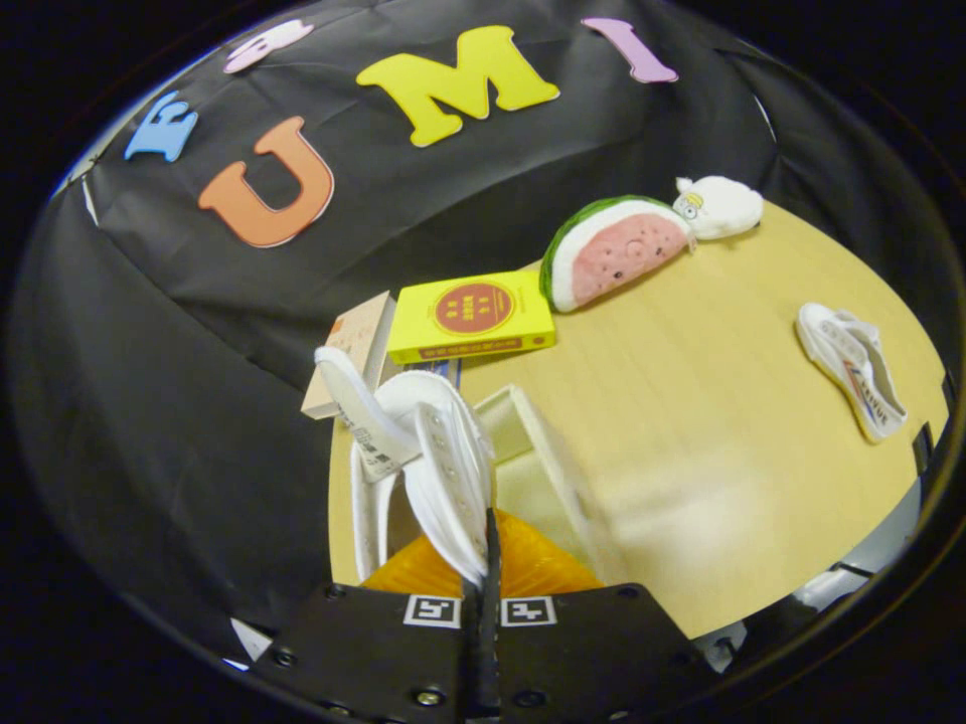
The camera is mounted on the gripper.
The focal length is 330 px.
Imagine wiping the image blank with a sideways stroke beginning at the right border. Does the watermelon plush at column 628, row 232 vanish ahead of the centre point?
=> yes
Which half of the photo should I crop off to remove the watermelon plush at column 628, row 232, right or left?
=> right
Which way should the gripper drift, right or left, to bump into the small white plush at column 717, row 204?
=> right
